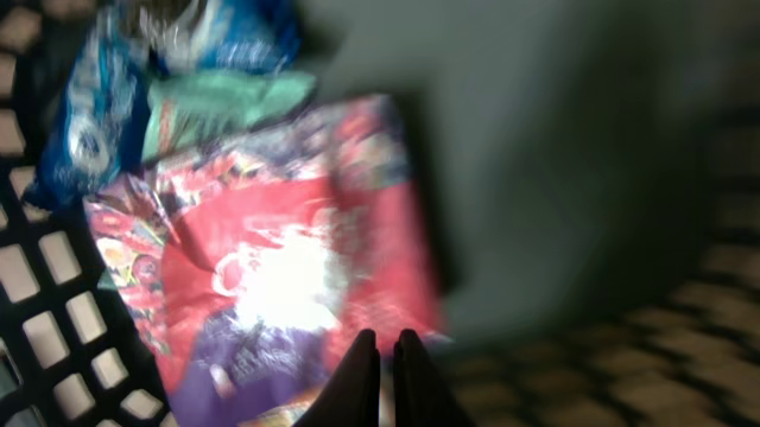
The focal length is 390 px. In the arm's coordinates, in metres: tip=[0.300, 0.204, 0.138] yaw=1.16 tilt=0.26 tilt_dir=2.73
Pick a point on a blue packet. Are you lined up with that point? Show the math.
Blue packet: at (93, 148)
Going straight down, the gripper lands at: (381, 258)
Error right in the picture ≈ -0.141 m
Error up in the picture ≈ 0.044 m
Picture right, in the arm's axes = (cos(yaw), sin(yaw)) = (cos(1.16), sin(1.16)) = (0.399, 0.917)
Picture up, in the arm's axes = (-sin(yaw), cos(yaw)) = (-0.917, 0.399)
Move = error right × picture right + error up × picture up = -0.141 × (0.399, 0.917) + 0.044 × (-0.917, 0.399) = (-0.097, -0.112) m
Goal = tip + move = (0.300, 0.204) + (-0.097, -0.112) = (0.203, 0.092) m
Distance to move = √((-0.097)² + (-0.112)²) = 0.148 m
Lined up (within 0.02 m)? 0.148 ≥ 0.02, so no
